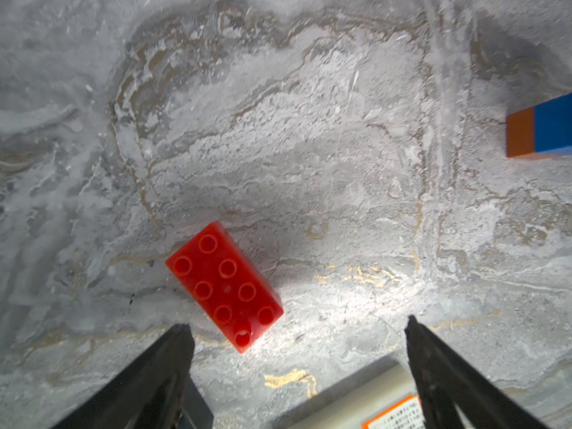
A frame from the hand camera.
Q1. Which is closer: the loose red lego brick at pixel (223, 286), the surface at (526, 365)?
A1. the loose red lego brick at pixel (223, 286)

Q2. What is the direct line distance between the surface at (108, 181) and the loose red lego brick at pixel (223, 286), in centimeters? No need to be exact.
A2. ~9 cm

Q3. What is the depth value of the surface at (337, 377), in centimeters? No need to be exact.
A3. ~16 cm

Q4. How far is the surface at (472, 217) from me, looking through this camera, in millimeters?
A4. ~173 mm

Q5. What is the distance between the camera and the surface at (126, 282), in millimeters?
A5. ~149 mm

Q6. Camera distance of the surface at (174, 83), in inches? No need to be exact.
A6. ~6 in

